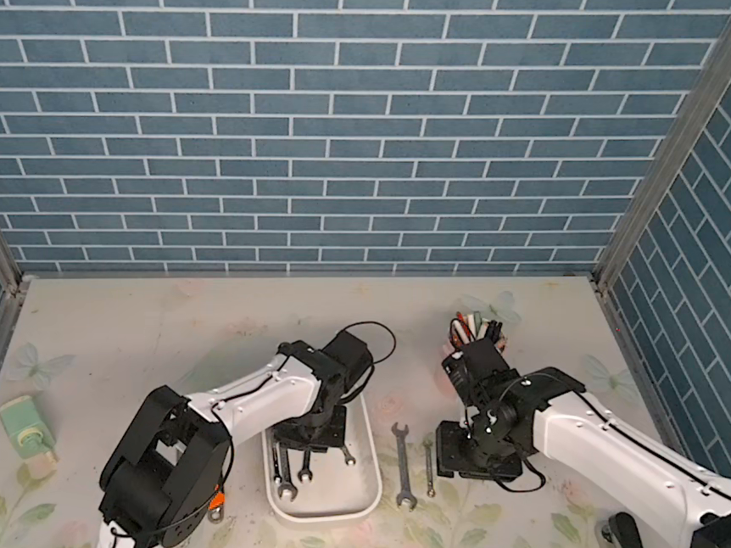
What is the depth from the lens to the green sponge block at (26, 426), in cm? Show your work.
Physical size ≈ 9.8 cm
Edges: (13, 397), (38, 455)
Apparent size = √((38 - 13)² + (455 - 397)²) = 63 px
Focal length ≈ 620 px
Depth = focal length × physical size / apparent size = 620 × 9.8 / 63 = 96.4 cm
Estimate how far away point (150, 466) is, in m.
0.59
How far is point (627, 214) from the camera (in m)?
1.16
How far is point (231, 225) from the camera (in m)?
1.18
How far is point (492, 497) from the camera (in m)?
0.94
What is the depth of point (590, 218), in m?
1.17
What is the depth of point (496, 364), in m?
0.71
